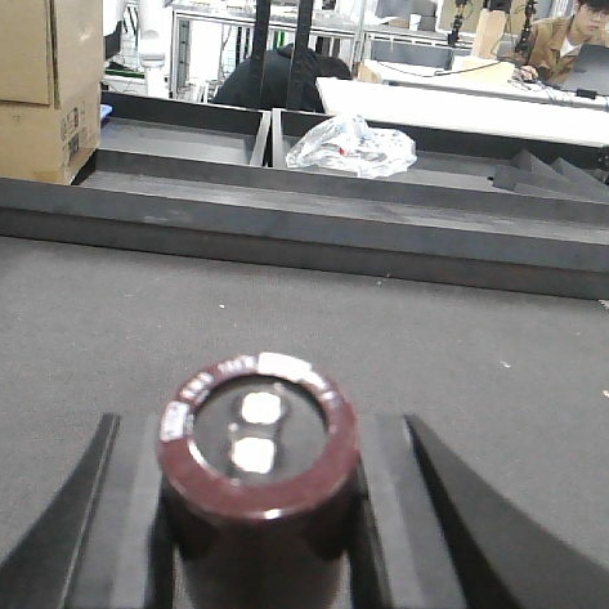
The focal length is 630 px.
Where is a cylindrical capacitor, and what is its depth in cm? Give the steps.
Location: (258, 453)
Endpoints: (164, 485), (353, 485)
Size in the image = 353 − 164 = 189 px
True size ≈ 2.7 cm
Depth = focal length × true size ÷ size in the image = 630 × 2.7 ÷ 189 = 9.0 cm
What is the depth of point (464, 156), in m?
1.698
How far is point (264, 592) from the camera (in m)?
0.097
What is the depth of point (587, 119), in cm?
205.2
